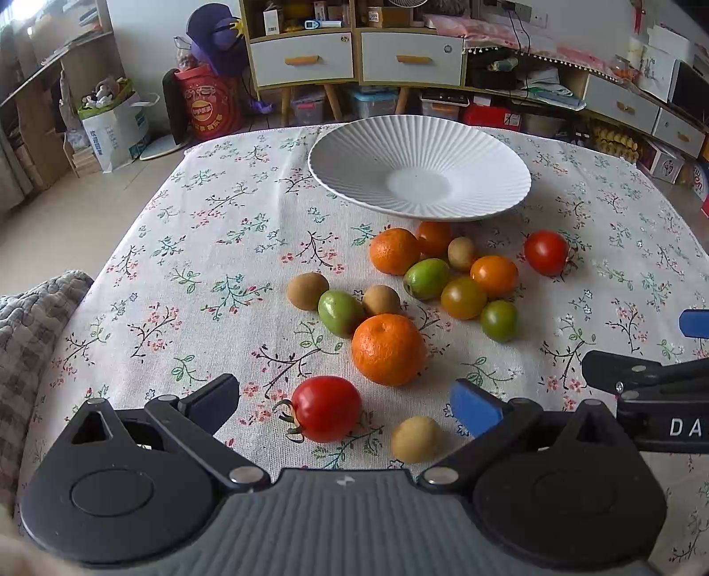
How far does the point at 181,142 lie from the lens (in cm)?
117.9

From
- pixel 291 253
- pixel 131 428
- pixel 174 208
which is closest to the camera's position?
pixel 131 428

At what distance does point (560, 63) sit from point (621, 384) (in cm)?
140.5

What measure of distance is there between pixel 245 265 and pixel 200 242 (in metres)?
0.065

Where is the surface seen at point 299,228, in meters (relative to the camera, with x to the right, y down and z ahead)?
(-0.041, -0.067, 0.289)

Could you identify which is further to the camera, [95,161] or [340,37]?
[95,161]

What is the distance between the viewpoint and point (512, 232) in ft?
0.887

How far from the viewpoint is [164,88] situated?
0.938m

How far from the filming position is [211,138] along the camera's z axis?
3.921ft

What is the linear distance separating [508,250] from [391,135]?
18.6cm

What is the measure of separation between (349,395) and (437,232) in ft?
0.474

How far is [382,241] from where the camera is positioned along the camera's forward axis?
232mm

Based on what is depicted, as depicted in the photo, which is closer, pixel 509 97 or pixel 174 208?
pixel 174 208

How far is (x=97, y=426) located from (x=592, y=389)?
10.51 inches

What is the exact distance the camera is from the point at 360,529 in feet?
0.152

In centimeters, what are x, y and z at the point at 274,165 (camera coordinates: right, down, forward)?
(-8.3, -16.4, 36.4)

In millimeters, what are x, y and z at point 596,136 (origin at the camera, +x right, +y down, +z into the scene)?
(1113, -736, 997)

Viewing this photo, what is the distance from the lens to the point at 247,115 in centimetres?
121.2

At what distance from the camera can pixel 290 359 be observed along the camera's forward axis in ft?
0.692

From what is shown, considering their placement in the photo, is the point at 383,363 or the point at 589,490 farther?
the point at 383,363

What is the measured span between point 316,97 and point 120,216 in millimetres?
853

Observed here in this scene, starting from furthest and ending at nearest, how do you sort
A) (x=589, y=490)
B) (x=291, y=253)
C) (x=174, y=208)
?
(x=174, y=208) → (x=291, y=253) → (x=589, y=490)

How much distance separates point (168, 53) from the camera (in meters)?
1.033
